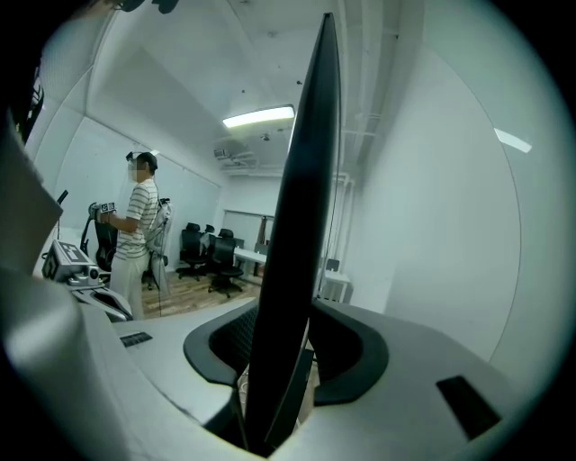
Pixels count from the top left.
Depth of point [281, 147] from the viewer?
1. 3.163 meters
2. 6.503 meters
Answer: 1
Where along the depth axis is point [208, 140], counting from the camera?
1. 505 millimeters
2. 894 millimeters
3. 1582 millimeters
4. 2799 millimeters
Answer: 4
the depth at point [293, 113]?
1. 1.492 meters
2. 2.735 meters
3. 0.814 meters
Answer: 1
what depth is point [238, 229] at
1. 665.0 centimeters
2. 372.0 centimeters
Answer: 2
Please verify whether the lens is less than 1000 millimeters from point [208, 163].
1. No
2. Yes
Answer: 1
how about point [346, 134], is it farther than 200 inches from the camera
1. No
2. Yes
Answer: 1
